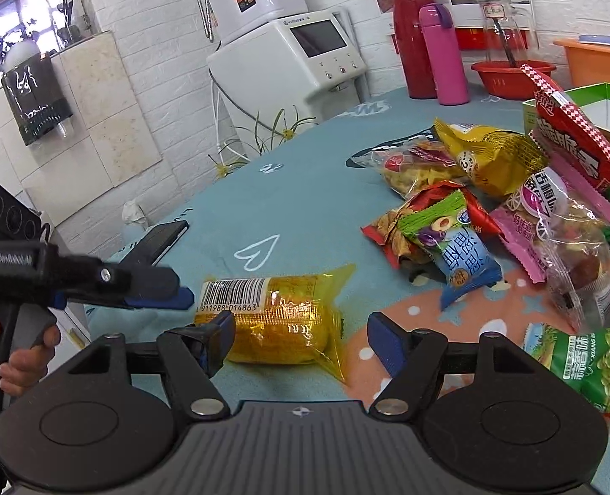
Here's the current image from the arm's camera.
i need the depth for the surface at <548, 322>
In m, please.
0.13 m
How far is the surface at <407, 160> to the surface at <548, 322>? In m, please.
0.19 m
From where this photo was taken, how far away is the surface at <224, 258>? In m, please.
0.30 m
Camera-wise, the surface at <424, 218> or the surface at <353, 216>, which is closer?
the surface at <424, 218>
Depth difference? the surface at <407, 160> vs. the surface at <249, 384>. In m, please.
0.09 m
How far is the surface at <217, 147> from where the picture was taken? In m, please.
1.07 m
